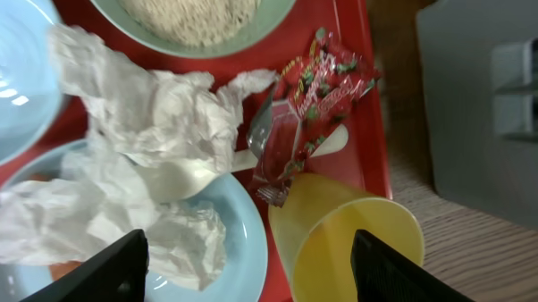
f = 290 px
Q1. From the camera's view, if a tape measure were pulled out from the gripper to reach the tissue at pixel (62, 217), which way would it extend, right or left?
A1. Left.

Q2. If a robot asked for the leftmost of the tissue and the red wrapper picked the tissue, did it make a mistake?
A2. No.

